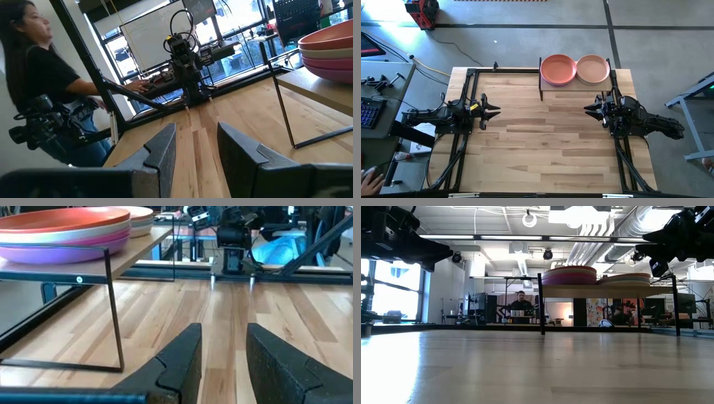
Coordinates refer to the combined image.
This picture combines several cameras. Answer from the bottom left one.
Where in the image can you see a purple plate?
[50, 254]

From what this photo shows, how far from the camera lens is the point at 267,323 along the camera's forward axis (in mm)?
515

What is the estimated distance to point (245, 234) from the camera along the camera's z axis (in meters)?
0.693

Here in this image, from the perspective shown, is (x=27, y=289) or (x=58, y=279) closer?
(x=58, y=279)

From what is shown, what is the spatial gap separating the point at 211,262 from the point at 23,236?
2.099 ft

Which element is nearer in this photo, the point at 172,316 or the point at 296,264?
the point at 172,316

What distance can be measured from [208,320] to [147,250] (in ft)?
0.592

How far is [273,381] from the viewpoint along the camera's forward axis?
0.076 metres

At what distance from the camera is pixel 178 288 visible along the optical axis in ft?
2.320

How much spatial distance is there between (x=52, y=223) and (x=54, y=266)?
0.493 feet

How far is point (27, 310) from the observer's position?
9.032 ft

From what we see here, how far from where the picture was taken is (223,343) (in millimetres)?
456

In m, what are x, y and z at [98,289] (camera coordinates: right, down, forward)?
(-0.197, -0.039, 0.710)

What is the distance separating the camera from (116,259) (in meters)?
0.398

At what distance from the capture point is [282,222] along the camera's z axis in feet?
5.803

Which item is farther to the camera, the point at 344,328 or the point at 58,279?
the point at 344,328

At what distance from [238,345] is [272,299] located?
0.229 m

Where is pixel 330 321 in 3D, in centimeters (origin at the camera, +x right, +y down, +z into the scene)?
(30.5, 3.4, 50.9)
